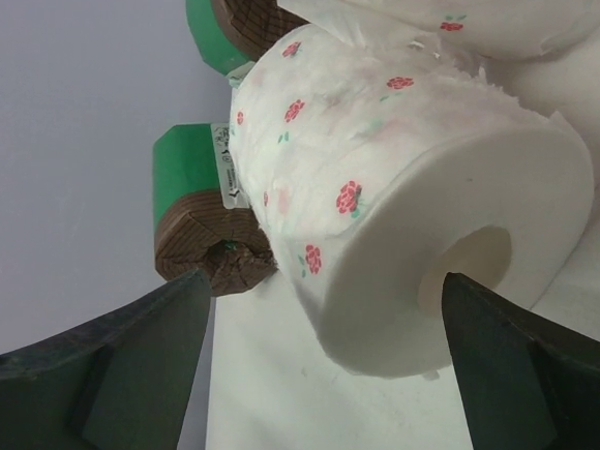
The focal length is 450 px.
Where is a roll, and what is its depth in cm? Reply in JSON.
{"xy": [210, 238], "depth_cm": 34.8}
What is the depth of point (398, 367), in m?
0.17
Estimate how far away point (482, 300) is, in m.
0.11
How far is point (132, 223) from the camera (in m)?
0.53
